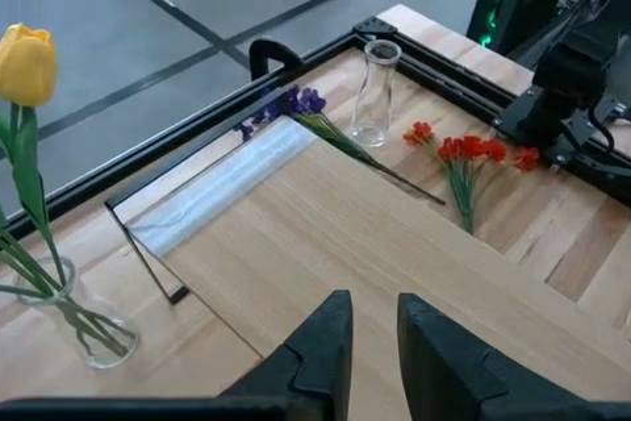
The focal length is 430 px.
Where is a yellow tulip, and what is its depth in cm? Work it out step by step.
Location: (20, 65)
Opposite edges: (12, 101), (31, 30)
Apparent size = √((31 - 12)² + (101 - 30)²) = 73 px
Real size ≈ 4.2 cm
Depth = focal length · real size / apparent size = 430 · 4.2 / 73 = 24.7 cm
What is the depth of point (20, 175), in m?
0.29
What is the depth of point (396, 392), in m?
0.30
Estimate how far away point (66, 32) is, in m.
2.13
